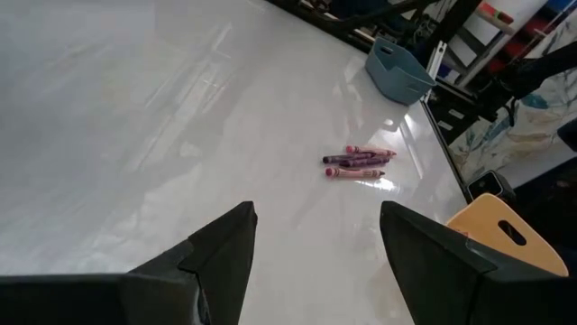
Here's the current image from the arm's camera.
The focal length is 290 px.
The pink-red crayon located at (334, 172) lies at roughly 0.343 m from the camera.
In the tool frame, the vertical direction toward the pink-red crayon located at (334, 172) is down.
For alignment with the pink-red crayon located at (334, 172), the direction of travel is right.
